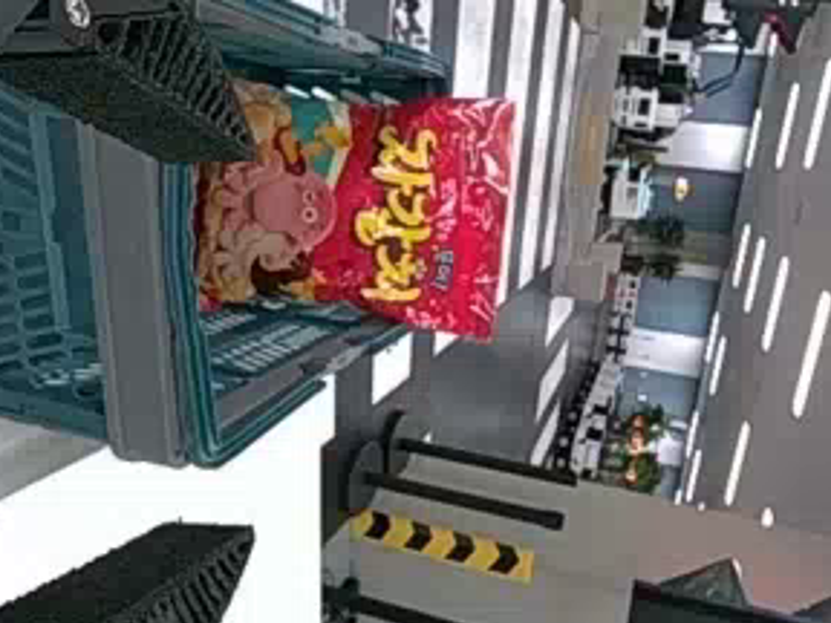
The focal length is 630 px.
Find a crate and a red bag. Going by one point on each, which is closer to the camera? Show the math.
Crate: at (142, 396), depth ≈ 25.6 cm
Red bag: at (359, 220), depth ≈ 42.8 cm
Depths: 25.6 < 42.8
Answer: crate
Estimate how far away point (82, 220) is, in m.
0.257
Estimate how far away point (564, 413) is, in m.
9.763
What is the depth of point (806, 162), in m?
7.807
